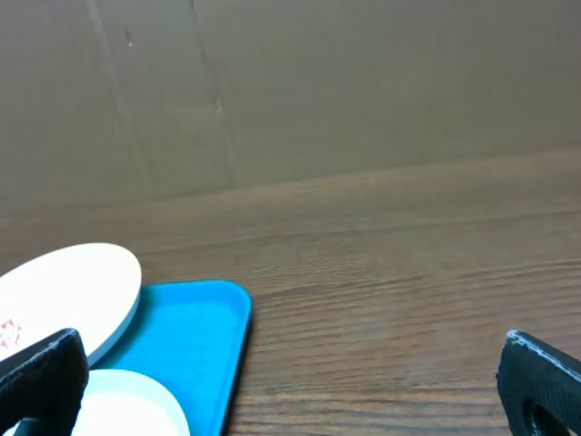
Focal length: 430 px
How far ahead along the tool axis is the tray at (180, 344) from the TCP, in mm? Roughly 205 millimeters.
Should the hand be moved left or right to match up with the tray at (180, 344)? Left.
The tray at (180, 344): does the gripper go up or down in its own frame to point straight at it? Down.
